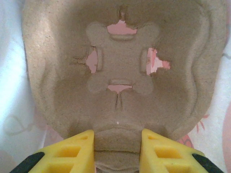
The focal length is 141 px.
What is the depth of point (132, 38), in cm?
11.0
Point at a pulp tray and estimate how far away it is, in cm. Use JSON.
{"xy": [122, 54], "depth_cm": 11.4}
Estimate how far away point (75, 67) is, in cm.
10.1
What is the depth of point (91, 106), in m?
0.104
